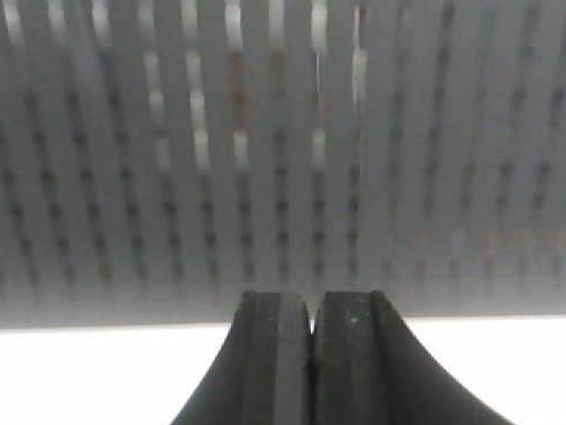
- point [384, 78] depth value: 8.3 inches
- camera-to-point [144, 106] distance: 8.6 inches
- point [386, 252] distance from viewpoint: 9.6 inches
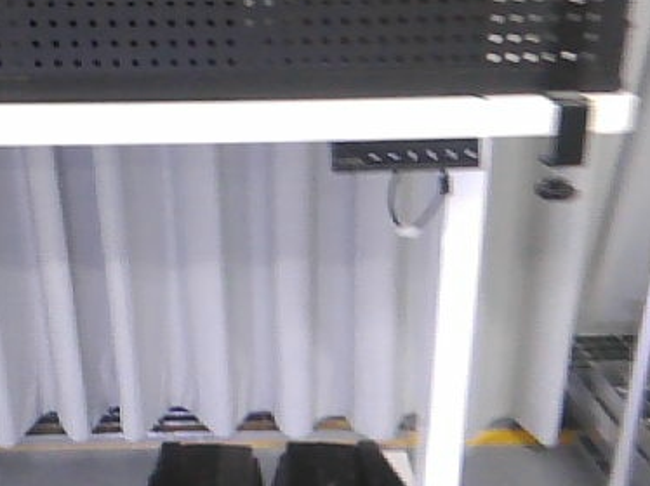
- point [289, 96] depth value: 29.4 inches
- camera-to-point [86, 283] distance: 61.3 inches
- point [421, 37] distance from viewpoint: 29.2 inches
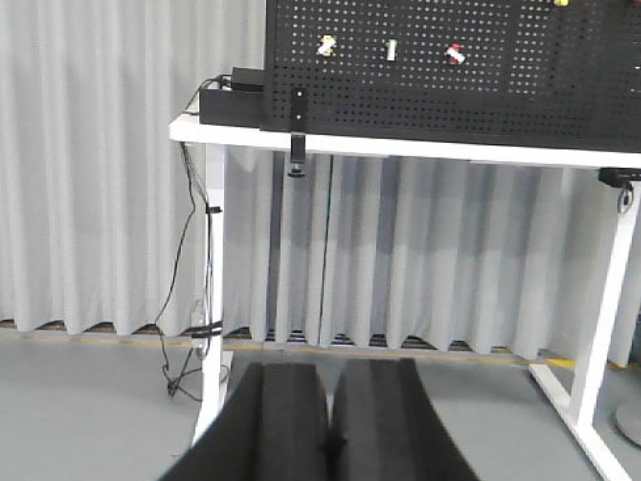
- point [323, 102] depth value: 50.9 inches
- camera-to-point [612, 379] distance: 85.8 inches
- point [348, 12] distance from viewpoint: 48.8 inches
